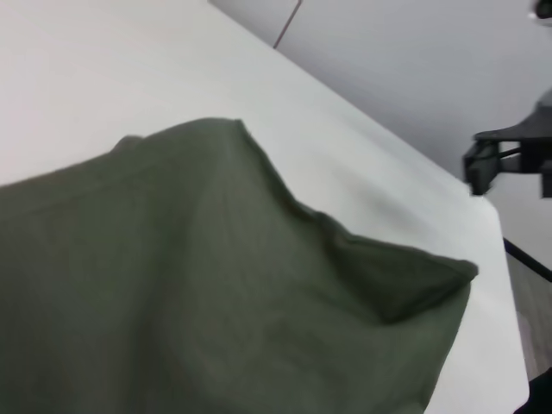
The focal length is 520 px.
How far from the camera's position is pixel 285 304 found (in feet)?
0.96

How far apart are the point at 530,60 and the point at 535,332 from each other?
78.63 inches

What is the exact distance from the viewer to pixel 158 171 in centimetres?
28.9

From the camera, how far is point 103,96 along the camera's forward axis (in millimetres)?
411

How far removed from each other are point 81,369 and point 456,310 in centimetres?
25.6

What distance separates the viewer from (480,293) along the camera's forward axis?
494 millimetres

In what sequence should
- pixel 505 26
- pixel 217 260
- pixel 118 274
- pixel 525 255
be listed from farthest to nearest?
pixel 525 255, pixel 505 26, pixel 217 260, pixel 118 274

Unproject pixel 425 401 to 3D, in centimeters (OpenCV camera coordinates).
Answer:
(9.1, 11.2, 31.2)

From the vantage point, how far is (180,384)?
217 mm

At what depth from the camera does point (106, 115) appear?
0.39m

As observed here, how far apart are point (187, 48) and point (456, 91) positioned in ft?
1.26

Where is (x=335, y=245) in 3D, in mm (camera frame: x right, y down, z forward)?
(45, 24, 367)

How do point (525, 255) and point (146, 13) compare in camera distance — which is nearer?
point (146, 13)

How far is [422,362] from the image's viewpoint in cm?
31.9

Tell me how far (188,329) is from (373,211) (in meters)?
0.31

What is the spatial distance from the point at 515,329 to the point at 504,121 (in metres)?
0.37

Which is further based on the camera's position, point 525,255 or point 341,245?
point 525,255

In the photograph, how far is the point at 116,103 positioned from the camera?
1.356ft

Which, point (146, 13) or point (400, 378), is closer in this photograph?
point (400, 378)

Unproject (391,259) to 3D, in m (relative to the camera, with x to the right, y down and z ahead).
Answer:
(0.082, 0.033, 0.358)

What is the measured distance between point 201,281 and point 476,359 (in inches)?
9.96

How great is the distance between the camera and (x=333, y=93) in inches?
29.23

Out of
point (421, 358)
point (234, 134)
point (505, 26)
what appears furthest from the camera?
point (505, 26)
